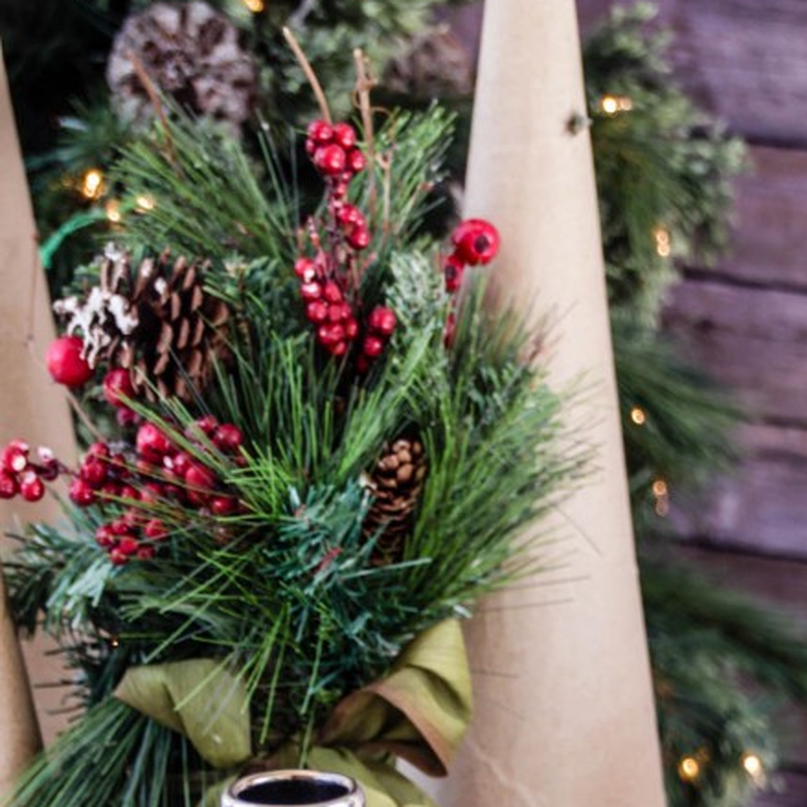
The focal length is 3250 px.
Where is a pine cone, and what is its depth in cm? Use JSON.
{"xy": [149, 322], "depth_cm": 104.8}
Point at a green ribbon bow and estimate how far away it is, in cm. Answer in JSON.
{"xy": [363, 754], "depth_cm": 107.7}
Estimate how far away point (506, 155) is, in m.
1.132
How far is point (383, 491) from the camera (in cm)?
105.9
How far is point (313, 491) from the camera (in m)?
1.032
